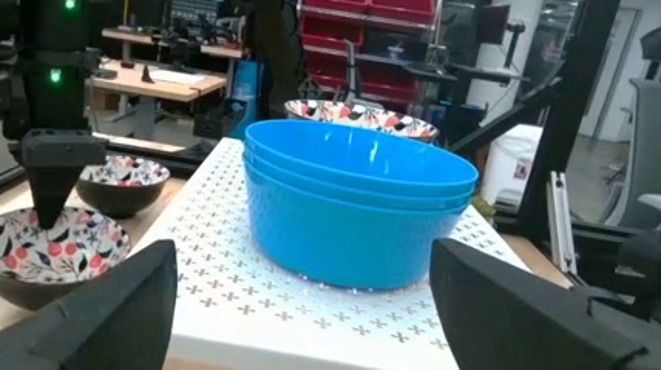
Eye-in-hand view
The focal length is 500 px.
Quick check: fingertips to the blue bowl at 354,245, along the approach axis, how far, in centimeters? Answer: I'd say 10.2 cm.
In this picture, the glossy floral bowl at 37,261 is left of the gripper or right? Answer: Hmm, left.
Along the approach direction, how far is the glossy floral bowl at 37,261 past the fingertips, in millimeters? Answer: About 299 mm, forward only.
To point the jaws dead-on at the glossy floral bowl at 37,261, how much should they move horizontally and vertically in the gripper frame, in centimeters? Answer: Go 21.5 cm left and 16.8 cm down.
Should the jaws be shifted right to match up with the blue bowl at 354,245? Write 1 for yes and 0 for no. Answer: 1
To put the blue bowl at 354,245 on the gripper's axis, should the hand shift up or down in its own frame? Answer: It's down.
